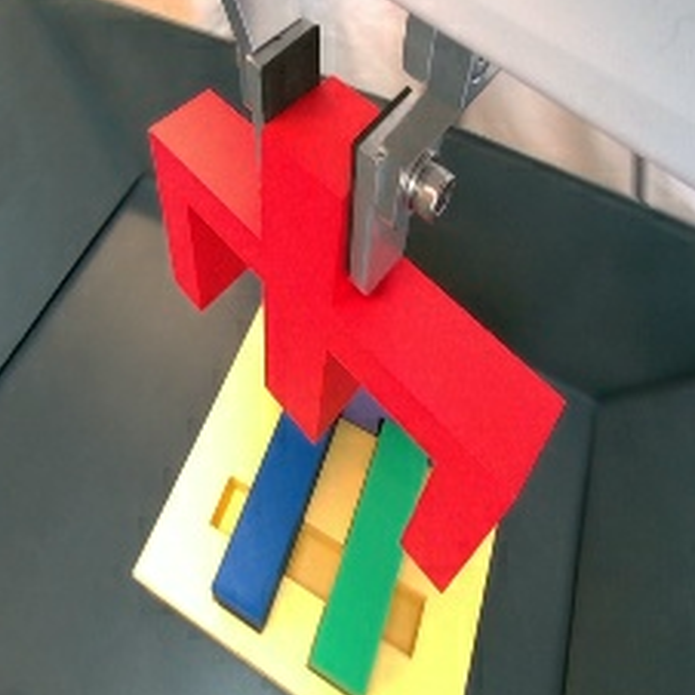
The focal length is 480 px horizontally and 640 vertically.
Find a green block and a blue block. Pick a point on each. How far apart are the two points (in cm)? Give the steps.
Green block: pixel (349, 641), depth ~ 29.7 cm
Blue block: pixel (250, 570), depth ~ 31.6 cm
Difference in the image plane ~ 6.8 cm
Depth difference = 31.6 - 29.7 = 1.9 cm
Distance = sqrt(difference in the image plane**2 + depth difference**2) = sqrt(6.8**2 + 1.9**2) = 7.1 cm
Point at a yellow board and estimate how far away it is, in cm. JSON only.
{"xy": [428, 638], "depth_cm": 32.2}
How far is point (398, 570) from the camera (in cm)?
31.6
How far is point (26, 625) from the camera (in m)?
0.377
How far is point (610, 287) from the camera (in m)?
0.391
